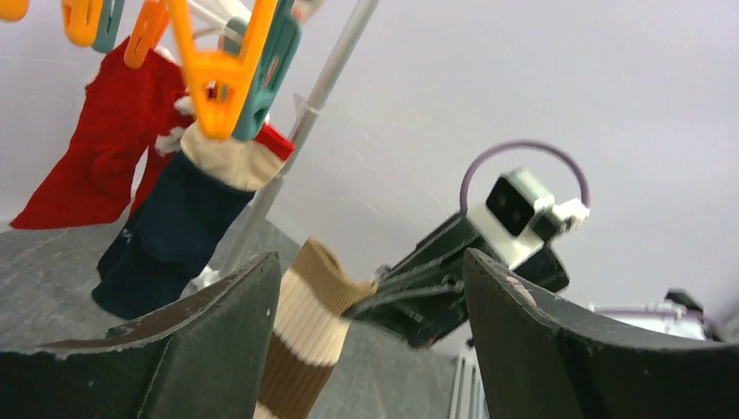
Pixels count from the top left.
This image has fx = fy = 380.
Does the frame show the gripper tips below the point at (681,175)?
yes
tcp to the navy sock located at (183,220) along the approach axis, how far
11.3 centimeters
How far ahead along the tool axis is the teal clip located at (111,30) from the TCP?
19.2 centimeters
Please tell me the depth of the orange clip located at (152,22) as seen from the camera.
30.6 centimeters
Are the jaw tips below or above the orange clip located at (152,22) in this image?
below
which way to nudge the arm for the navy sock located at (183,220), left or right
left
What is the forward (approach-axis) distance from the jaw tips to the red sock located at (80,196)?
16.5 centimeters
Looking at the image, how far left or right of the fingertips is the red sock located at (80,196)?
left by 28.7 centimeters
